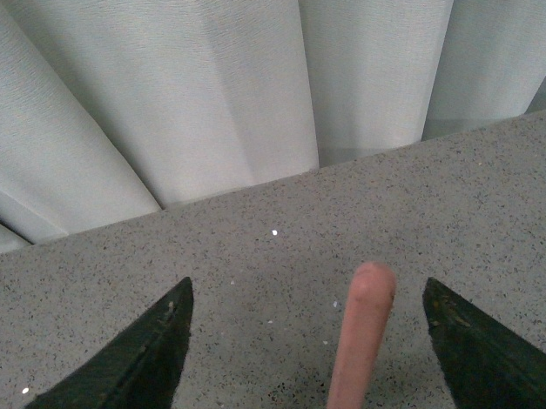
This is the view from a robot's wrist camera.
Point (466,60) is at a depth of 32.5 cm.
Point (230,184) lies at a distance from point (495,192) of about 23.9 cm.
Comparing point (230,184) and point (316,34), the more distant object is point (230,184).
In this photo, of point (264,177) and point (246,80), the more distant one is point (264,177).
